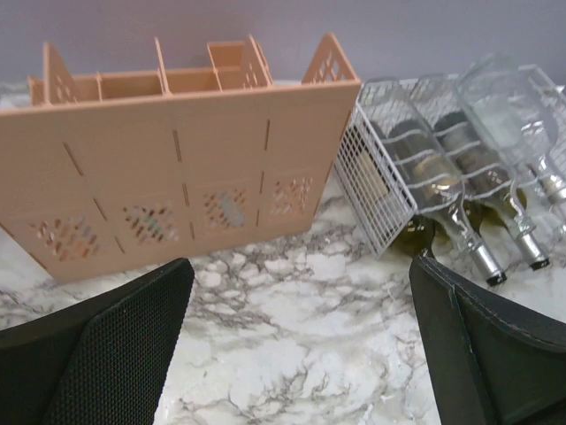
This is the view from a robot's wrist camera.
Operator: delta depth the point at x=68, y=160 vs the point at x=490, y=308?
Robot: 0.233 m.
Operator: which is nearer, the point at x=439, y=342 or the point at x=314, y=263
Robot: The point at x=439, y=342.
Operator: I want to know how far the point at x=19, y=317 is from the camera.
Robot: 0.464 m.
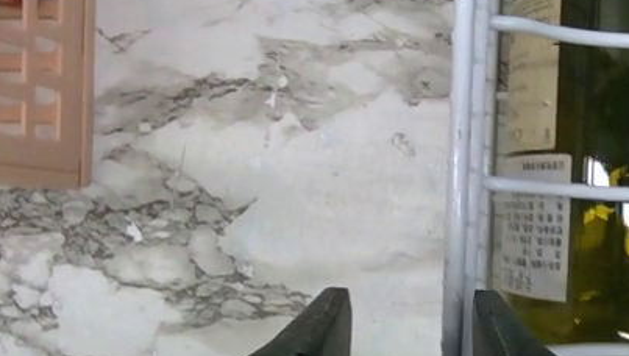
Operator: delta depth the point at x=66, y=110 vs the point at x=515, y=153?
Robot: 0.107 m.
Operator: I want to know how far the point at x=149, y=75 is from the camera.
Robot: 0.324 m.
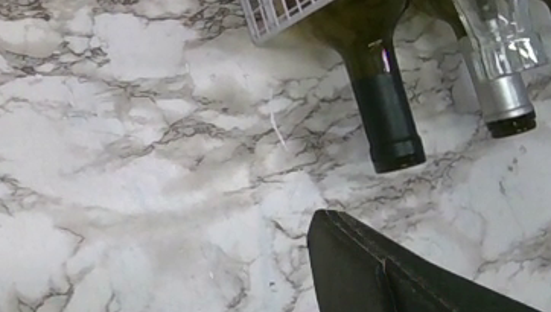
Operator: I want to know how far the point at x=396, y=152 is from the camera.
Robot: 0.393 m.
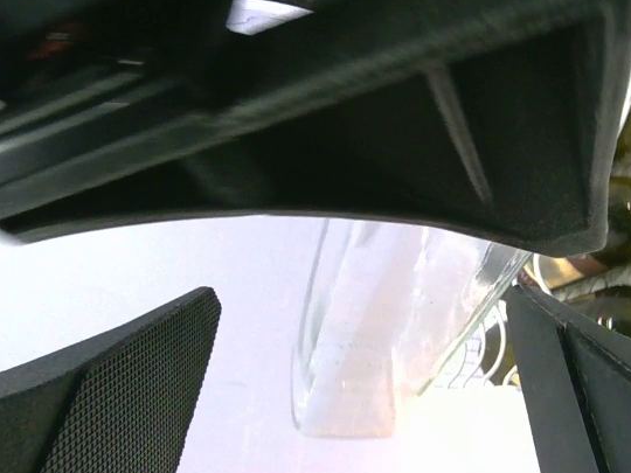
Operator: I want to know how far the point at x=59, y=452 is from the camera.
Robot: 0.081 m.
